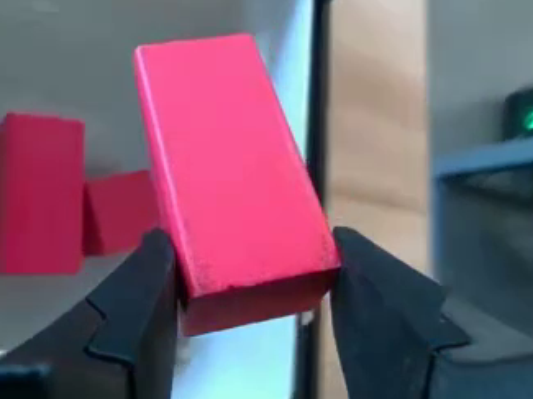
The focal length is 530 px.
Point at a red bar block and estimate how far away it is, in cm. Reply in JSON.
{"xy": [118, 194], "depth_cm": 22.1}
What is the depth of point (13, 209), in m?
0.195
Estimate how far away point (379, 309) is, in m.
0.075
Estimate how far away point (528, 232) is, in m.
1.736
